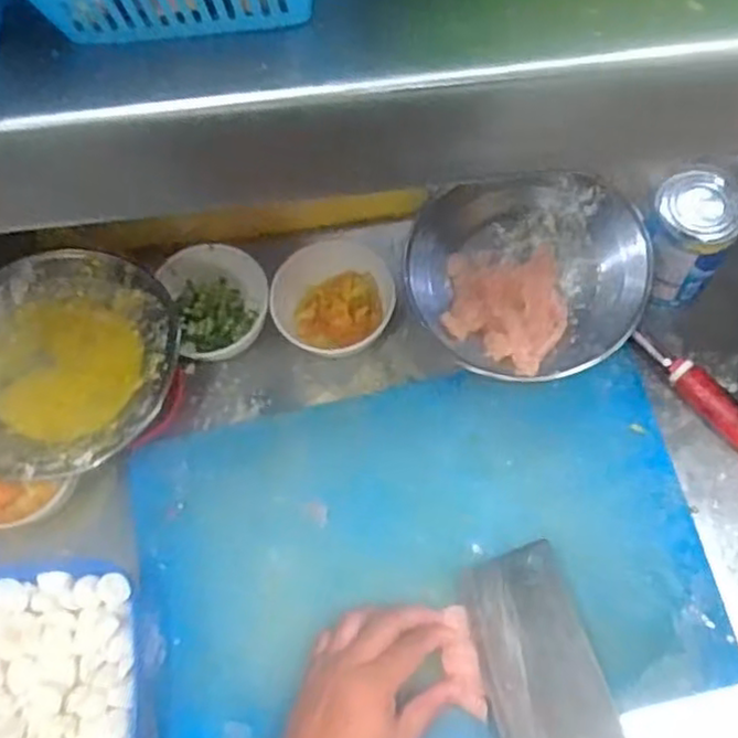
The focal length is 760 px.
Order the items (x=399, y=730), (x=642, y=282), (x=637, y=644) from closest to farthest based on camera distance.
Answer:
(x=399, y=730)
(x=637, y=644)
(x=642, y=282)

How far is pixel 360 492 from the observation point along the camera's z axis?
0.635m

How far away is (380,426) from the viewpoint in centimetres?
65.5

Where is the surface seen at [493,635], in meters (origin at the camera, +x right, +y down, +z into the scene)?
(0.094, 0.201, 0.556)

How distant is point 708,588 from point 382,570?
25.5 centimetres

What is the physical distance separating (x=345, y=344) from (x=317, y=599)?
221mm

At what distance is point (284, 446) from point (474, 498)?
6.82 inches

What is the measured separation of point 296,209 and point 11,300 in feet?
0.933

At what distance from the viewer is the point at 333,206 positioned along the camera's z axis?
0.804 metres

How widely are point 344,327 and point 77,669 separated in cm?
34.8

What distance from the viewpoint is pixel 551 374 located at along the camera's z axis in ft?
1.975

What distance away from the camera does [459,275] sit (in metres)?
0.657

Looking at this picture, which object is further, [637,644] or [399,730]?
[637,644]

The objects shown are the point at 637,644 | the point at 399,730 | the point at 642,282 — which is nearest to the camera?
the point at 399,730

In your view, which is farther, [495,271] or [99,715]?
[495,271]

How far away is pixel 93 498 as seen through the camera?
0.685 metres

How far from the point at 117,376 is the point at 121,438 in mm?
64

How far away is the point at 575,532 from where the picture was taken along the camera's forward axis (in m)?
0.600

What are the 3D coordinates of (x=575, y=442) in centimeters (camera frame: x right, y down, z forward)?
(17.2, 6.2, 62.2)

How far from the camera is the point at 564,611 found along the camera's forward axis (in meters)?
0.523

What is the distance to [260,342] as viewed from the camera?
71.0 cm

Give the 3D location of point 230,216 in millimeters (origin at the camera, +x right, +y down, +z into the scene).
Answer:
(-137, -150, 775)

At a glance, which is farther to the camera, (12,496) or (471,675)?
(12,496)
